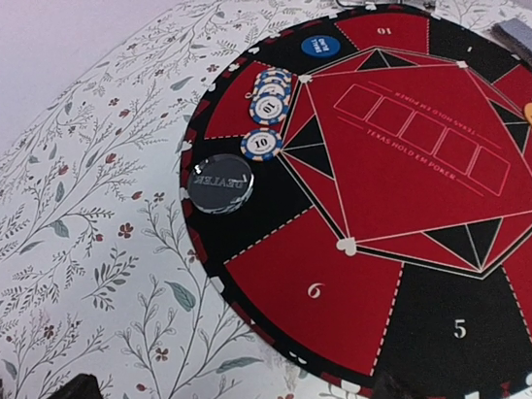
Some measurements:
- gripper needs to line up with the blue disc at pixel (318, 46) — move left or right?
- Right.
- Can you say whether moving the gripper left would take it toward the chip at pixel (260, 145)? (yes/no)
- No.
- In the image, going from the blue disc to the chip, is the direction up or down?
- Down.
